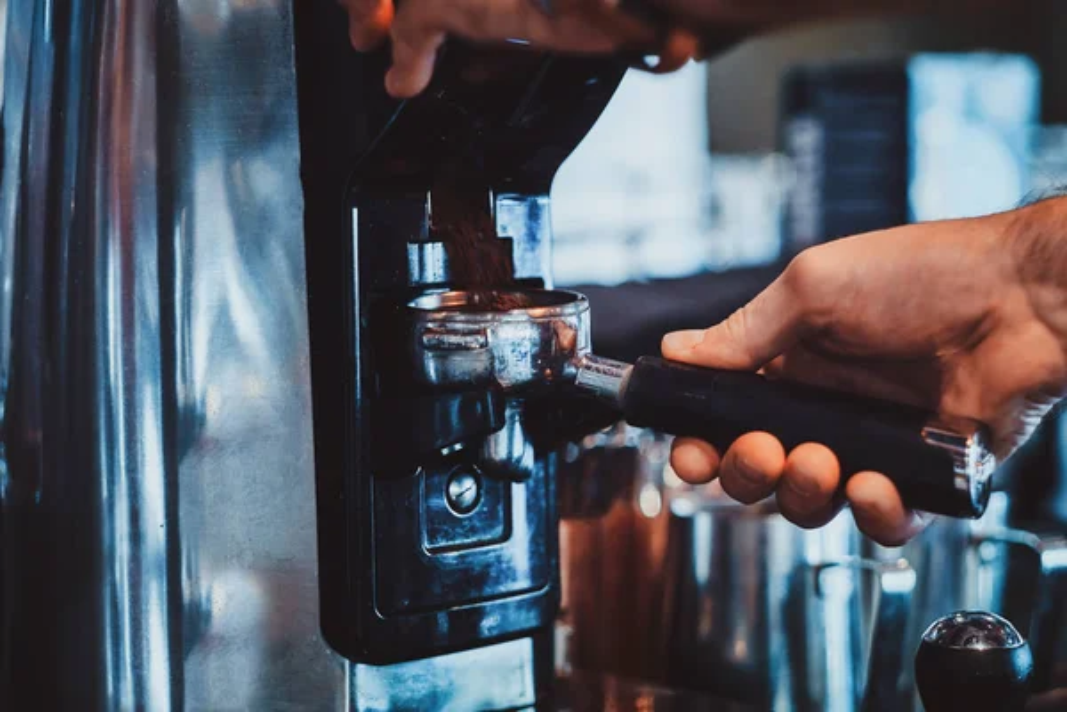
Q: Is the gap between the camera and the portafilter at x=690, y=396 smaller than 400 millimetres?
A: No
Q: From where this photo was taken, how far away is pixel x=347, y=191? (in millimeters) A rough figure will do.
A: Around 759 millimetres
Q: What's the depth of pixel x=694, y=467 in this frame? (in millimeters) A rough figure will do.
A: Around 774 millimetres
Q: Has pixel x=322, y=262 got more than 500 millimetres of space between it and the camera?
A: Yes
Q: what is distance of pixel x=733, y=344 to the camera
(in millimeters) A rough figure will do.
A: Around 800 millimetres
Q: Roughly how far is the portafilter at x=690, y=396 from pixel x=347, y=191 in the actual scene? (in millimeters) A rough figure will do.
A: Around 155 millimetres
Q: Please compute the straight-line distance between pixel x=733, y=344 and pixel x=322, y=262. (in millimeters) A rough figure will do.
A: Around 169 millimetres
